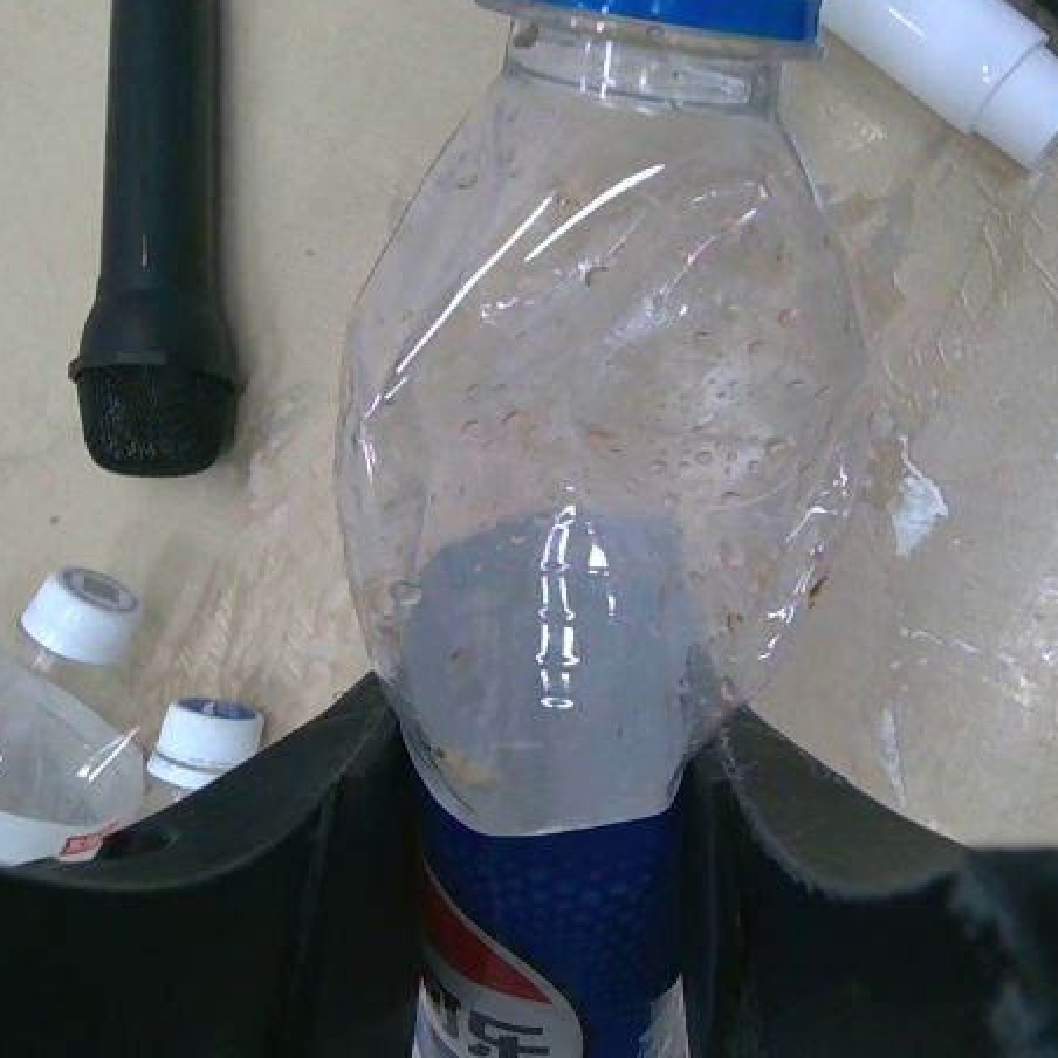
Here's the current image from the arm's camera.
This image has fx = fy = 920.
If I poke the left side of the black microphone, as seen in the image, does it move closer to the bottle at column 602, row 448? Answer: yes
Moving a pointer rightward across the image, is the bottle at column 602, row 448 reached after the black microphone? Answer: yes
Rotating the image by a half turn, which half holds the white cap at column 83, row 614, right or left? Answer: right
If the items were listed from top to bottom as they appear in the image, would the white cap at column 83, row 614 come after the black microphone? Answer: yes
